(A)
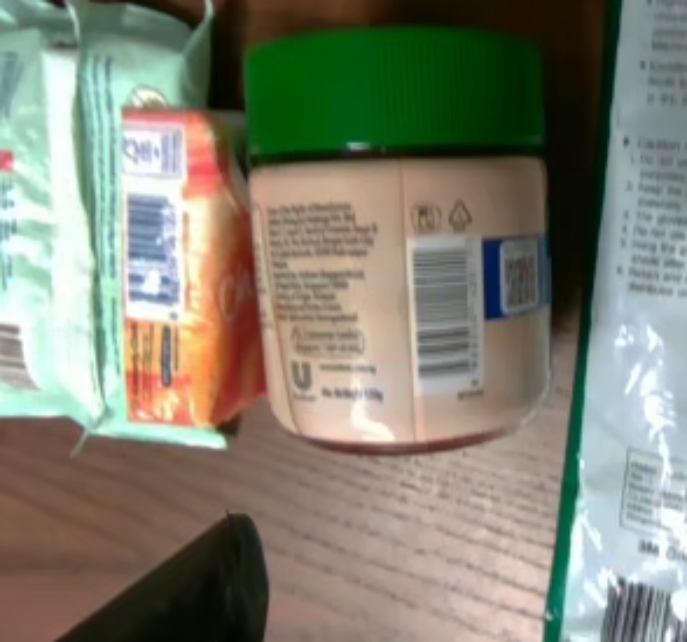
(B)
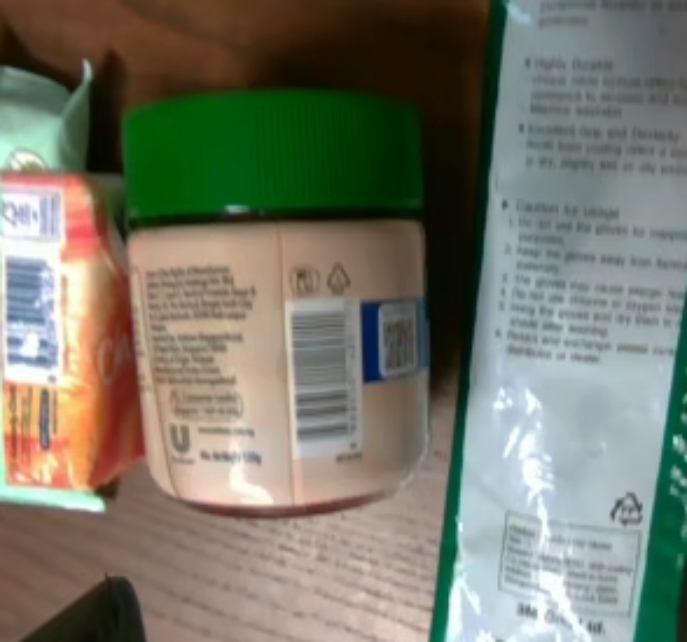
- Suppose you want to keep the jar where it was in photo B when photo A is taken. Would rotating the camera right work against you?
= no
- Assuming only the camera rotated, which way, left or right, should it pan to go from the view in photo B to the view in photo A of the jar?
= left
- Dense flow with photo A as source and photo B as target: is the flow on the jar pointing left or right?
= left
